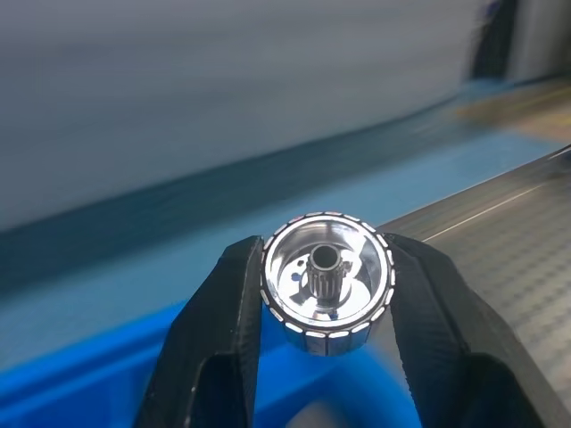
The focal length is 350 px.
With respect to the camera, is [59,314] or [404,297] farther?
[59,314]

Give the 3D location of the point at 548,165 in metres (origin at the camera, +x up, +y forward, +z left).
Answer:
(0.061, 0.401, -0.307)

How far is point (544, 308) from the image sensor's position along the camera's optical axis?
256 millimetres

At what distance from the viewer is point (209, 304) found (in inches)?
2.74

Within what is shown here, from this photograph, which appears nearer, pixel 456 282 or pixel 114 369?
pixel 456 282

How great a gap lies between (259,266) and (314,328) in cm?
2.2

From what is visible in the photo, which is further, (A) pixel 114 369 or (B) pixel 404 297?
(A) pixel 114 369

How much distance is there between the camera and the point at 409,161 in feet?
1.627

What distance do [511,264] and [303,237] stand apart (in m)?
0.281

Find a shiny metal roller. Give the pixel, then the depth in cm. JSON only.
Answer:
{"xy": [327, 282], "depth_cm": 8.6}

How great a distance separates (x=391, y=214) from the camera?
38.3 centimetres

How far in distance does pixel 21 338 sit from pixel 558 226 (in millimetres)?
498

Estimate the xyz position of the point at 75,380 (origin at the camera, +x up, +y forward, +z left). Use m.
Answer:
(-0.090, 0.190, 0.115)

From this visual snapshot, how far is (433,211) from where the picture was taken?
0.337 m

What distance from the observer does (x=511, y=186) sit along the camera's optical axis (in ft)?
1.251

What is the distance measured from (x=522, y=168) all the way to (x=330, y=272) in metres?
0.396

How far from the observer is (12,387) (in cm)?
17.8

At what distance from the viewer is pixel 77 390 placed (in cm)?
19.0
